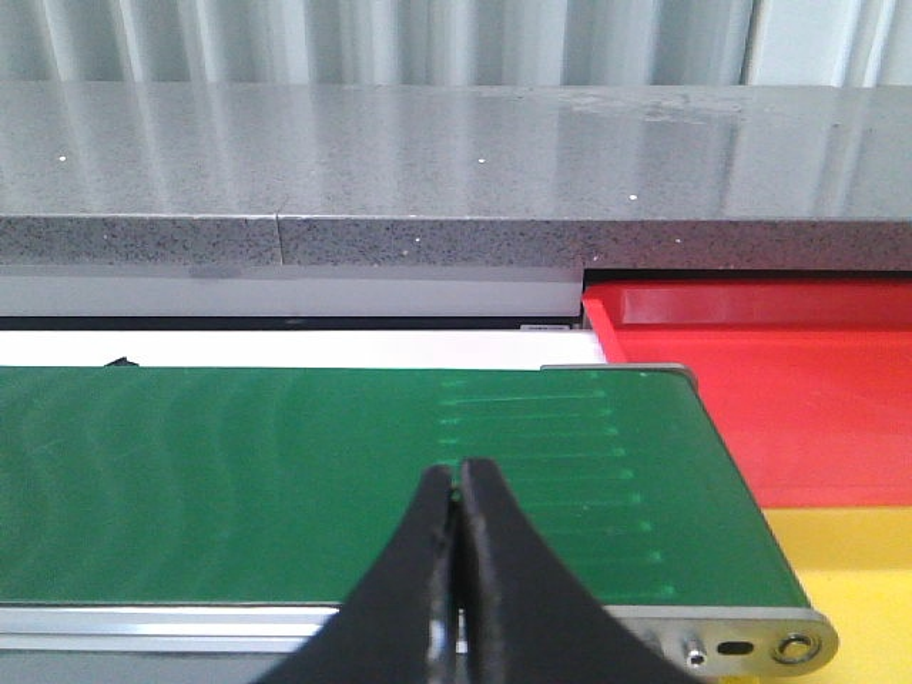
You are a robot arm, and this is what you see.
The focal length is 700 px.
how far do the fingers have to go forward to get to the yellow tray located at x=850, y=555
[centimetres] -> 17.5
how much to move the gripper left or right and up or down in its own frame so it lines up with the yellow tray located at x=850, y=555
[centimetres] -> 18.1 right, 14.5 down
